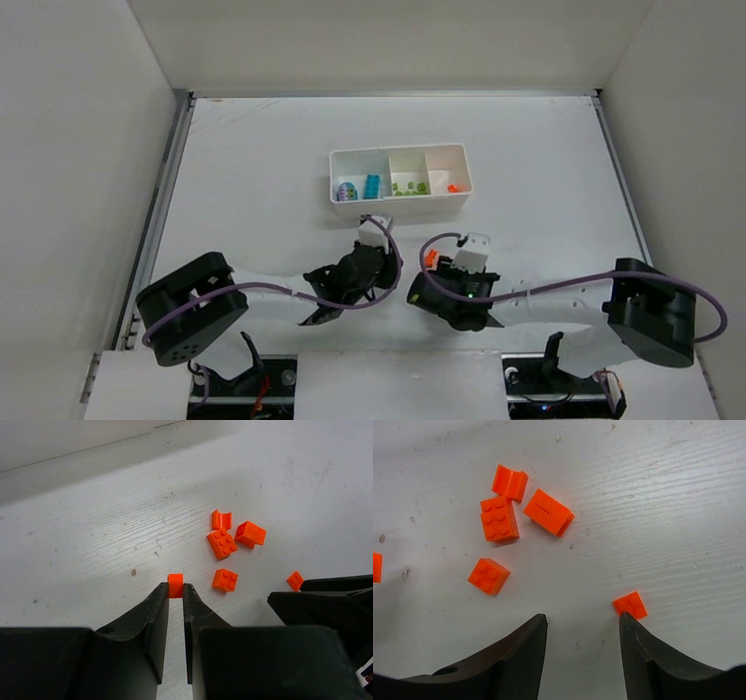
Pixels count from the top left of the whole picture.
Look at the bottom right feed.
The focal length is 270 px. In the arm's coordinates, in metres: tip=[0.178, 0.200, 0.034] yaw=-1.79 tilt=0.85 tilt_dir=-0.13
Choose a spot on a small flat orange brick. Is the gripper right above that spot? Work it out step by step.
Small flat orange brick: at (630, 604)
Where the gripper would land: (586, 614)
Error right in the picture ≈ 0.027 m
Error up in the picture ≈ 0.007 m
Picture right, in the arm's axes = (cos(yaw), sin(yaw)) = (cos(-1.79), sin(-1.79)) = (-0.217, -0.976)
Picture up, in the arm's axes = (-sin(yaw), cos(yaw)) = (0.976, -0.217)
Move = error right · picture right + error up · picture up = 0.027 · (-0.217, -0.976) + 0.007 · (0.976, -0.217) = (0.001, -0.028) m
Goal = tip + move = (0.178, 0.200) + (0.001, -0.028) = (0.179, 0.172) m
Length of the move = √(0.001² + (-0.028)²) = 0.028 m
Lined up (within 0.02 m)? 0.028 ≥ 0.02, so no
